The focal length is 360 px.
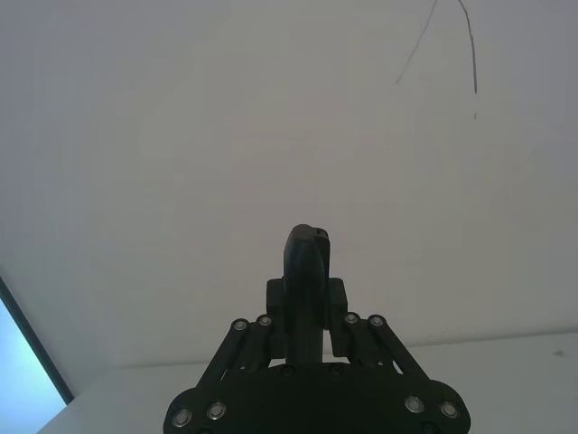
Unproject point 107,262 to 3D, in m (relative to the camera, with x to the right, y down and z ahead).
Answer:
(-0.304, 0.076, 0.585)

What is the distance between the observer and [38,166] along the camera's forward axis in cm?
52.7

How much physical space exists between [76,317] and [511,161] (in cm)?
73.7

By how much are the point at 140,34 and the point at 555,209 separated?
549 mm

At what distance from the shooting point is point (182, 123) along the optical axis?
1.542 feet

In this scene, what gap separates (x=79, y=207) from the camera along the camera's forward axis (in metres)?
0.547

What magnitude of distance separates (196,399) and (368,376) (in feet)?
0.172

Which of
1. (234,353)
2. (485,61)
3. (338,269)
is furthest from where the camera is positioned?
(338,269)

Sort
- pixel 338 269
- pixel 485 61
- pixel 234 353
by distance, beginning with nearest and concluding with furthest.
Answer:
pixel 234 353 < pixel 485 61 < pixel 338 269

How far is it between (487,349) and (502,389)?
70 millimetres

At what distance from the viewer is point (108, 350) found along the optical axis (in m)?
0.666

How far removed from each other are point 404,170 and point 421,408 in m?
0.377

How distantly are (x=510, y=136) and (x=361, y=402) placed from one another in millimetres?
409

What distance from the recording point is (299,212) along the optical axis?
0.493 meters

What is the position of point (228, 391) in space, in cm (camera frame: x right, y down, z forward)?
(-1.9, 5.2, 10.6)

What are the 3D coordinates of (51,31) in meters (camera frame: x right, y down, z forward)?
(-0.303, -0.235, 0.445)

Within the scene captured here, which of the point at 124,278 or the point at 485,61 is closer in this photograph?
the point at 485,61

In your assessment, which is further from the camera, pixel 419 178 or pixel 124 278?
pixel 124 278

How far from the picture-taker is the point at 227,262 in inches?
21.78

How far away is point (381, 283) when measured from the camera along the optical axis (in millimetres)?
512

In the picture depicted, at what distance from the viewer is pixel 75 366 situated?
701mm

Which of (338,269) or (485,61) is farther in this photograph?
(338,269)

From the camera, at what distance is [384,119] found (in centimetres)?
42.7
